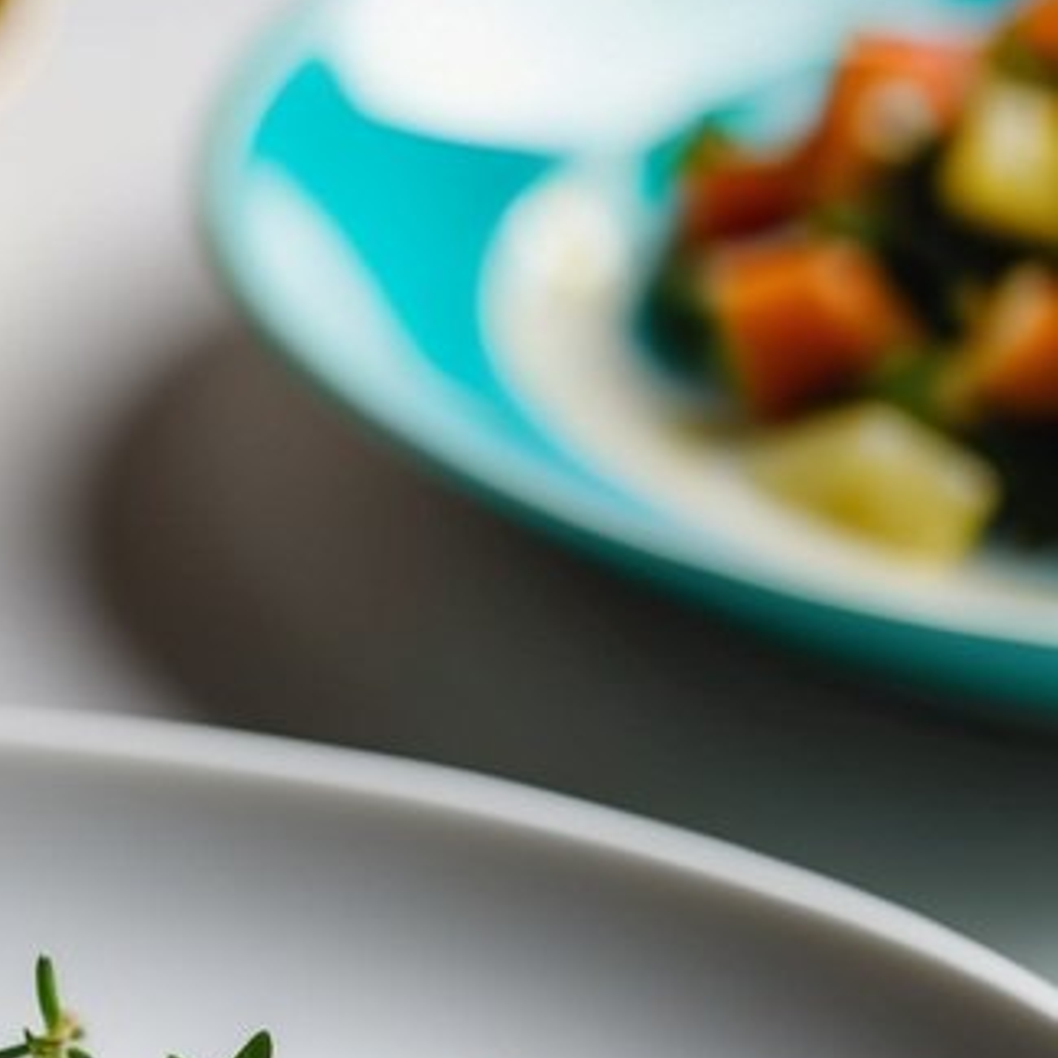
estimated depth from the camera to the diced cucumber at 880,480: 73.2 centimetres
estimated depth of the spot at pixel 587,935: 63.5 centimetres
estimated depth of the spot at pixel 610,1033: 62.8 centimetres
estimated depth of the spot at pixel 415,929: 64.1 centimetres
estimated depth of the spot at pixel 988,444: 74.2 centimetres
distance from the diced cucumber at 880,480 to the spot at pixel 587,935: 12.3 centimetres
